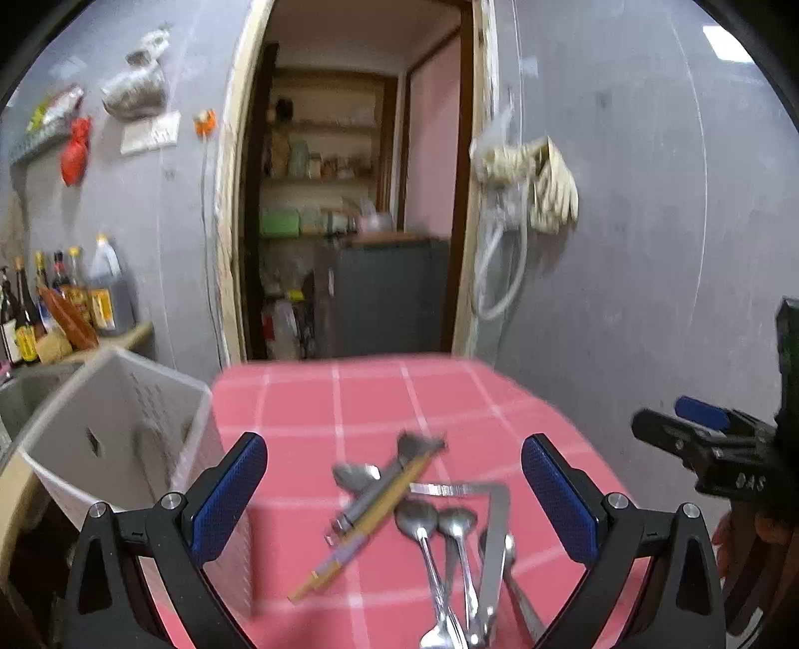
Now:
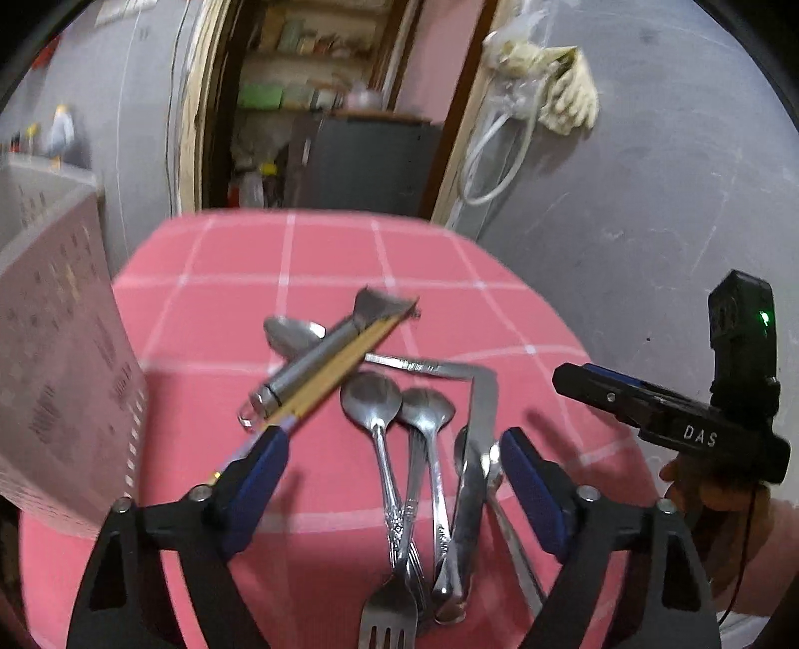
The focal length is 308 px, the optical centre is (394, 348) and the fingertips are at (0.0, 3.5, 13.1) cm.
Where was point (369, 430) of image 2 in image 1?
[417, 539]
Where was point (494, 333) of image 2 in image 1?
[509, 451]
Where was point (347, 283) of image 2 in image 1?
[389, 428]
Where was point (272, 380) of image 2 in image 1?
[346, 512]
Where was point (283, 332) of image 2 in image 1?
[349, 478]
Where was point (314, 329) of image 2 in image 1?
[370, 470]
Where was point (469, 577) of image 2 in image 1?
[491, 626]
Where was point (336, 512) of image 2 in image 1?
[398, 593]
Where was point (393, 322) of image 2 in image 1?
[428, 456]
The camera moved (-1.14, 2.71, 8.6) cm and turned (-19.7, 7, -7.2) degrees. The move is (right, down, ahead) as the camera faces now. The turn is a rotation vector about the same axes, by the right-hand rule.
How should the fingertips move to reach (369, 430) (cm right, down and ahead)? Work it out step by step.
Same point in image 1: (417, 539)
Lens distortion: too large to triangulate
Estimated depth ≈ 17.1 cm
Right of the camera ≈ -1.5 cm
Down from the camera ≈ 4.7 cm
Offset = (right, down, depth) - fingertips = (-1.5, 4.7, 17.1) - (0.0, 3.5, 13.1) = (-1.5, 1.2, 4.0) cm
Between the fingers? no
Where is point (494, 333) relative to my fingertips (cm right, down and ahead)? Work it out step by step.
Same point in image 1: (509, 451)
Lens distortion: too large to triangulate
Estimated depth ≈ 26.5 cm
Right of the camera ≈ 8.9 cm
Down from the camera ≈ -1.3 cm
Offset = (right, down, depth) - fingertips = (8.9, -1.3, 26.5) - (0.0, 3.5, 13.1) = (8.9, -4.8, 13.4) cm
Between the fingers? no
